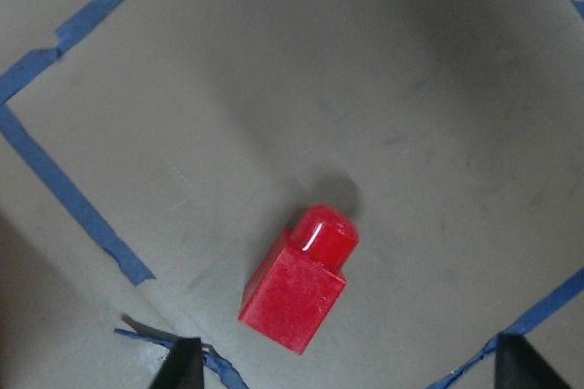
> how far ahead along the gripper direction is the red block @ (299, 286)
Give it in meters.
0.037 meters
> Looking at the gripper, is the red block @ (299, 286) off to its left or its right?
left
